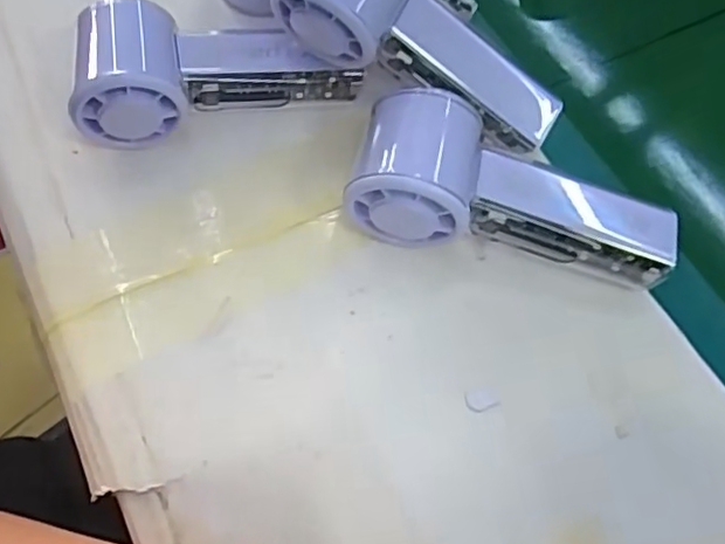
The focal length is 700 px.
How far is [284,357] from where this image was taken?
0.323 metres

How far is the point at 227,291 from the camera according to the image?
1.091 feet

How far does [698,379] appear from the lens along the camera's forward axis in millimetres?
346

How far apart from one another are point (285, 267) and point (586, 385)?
0.480 feet

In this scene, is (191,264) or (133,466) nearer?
(133,466)

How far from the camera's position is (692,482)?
12.90 inches

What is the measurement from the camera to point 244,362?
1.051 ft

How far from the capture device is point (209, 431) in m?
0.306

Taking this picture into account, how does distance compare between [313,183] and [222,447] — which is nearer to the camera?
[222,447]

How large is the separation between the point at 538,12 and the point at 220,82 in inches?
11.09

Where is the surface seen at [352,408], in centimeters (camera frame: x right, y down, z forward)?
(-0.6, 6.0, 32.0)

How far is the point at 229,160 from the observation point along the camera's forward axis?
35.8 cm

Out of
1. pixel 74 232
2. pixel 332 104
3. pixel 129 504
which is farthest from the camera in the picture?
pixel 332 104

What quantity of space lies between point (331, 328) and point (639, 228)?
15.0 centimetres

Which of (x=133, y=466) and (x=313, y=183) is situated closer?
(x=133, y=466)

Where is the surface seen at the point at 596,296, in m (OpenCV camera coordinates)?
(0.109, 0.010, 0.353)

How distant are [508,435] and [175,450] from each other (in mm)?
145

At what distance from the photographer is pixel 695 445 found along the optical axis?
33.4cm

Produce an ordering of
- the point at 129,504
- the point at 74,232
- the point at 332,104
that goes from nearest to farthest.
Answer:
the point at 129,504, the point at 74,232, the point at 332,104

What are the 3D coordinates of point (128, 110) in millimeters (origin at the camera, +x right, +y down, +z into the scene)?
(-114, -79, 321)

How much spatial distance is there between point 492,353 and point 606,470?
0.065 metres

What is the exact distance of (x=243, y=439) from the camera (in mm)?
307

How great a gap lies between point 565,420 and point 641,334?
5.8 cm
